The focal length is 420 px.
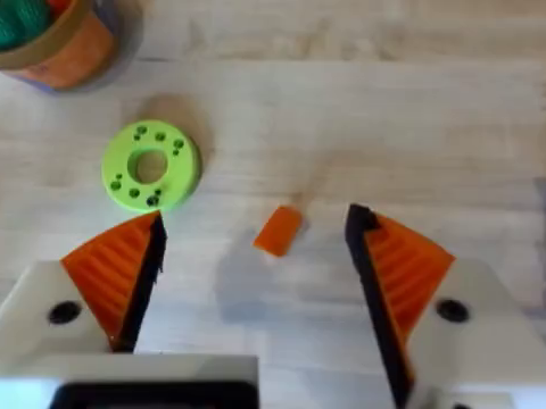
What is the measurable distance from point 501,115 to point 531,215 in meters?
0.095

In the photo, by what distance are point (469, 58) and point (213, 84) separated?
0.815 feet

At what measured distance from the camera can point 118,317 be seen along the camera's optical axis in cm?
11.8

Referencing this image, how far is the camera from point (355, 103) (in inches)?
15.97

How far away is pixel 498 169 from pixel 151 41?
362mm

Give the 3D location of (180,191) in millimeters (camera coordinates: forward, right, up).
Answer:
(378, -85, 12)

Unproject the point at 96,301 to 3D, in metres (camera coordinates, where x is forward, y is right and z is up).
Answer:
(0.123, -0.054, -0.030)

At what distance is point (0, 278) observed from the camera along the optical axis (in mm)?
392

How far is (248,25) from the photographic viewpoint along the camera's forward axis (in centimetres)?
42.9

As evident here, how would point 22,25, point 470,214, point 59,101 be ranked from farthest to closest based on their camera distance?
point 59,101, point 470,214, point 22,25

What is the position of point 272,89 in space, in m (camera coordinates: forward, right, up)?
(0.413, -0.001, 0.115)

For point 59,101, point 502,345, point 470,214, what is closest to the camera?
point 502,345

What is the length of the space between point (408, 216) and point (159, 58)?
294 millimetres

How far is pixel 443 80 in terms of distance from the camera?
1.332 feet

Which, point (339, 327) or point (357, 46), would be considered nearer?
point (339, 327)

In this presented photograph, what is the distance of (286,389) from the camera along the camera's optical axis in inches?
14.31

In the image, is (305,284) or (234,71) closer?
(305,284)

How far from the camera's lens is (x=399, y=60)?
0.412 metres

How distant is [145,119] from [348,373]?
0.306 metres

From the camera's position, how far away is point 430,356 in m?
0.107

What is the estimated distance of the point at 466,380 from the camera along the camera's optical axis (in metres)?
0.100

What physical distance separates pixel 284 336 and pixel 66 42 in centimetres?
31.5
